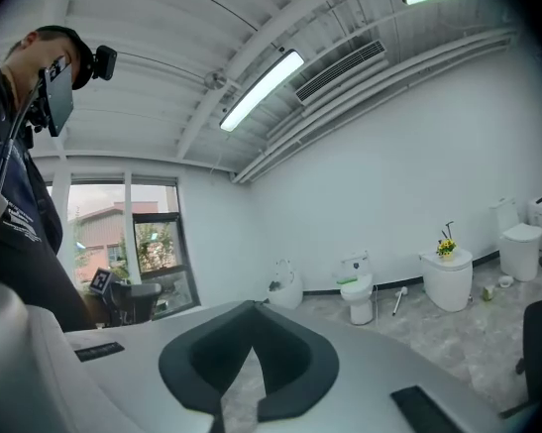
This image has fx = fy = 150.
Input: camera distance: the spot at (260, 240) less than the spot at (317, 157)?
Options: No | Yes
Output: No
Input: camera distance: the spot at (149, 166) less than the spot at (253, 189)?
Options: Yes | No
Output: Yes
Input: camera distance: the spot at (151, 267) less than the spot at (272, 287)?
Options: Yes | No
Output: Yes
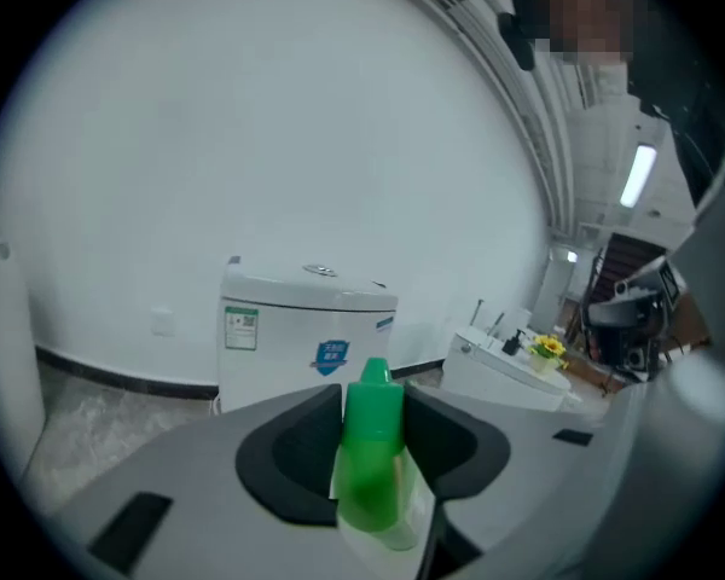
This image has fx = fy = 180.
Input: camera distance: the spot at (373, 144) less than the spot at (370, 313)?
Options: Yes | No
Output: No
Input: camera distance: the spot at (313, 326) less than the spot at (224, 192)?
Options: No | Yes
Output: Yes
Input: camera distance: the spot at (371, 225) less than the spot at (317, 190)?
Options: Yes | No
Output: No
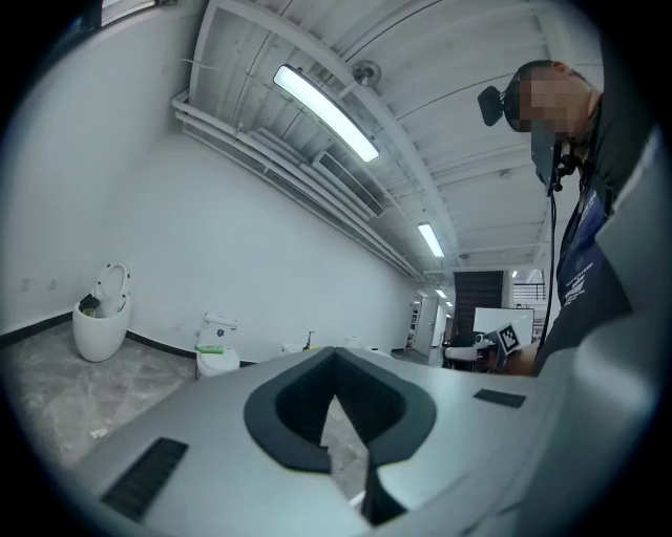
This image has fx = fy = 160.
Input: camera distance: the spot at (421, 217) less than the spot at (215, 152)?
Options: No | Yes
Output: No
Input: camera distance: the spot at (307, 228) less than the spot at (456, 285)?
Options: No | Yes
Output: Yes
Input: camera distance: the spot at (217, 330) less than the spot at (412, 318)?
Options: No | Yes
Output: Yes
